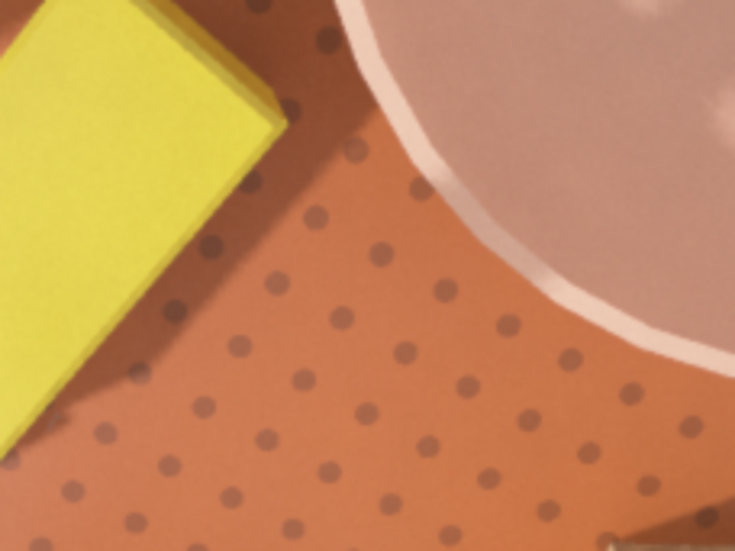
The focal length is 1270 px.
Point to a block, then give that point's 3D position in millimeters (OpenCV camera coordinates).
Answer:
(4, 259), at (-48, -2, 166)

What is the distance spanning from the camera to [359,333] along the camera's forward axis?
0.223 m

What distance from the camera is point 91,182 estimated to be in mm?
165

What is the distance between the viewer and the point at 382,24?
0.566 ft

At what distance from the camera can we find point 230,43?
0.209 m

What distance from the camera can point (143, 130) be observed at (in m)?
0.164

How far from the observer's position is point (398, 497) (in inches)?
9.13

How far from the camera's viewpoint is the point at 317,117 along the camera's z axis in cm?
21.3

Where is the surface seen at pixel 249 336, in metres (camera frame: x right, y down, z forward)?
(-0.021, 0.011, 0.221)

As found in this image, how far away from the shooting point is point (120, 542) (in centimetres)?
22.8

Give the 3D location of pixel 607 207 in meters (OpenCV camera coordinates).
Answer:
(0.035, -0.010, 0.197)

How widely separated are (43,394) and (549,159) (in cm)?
8.3
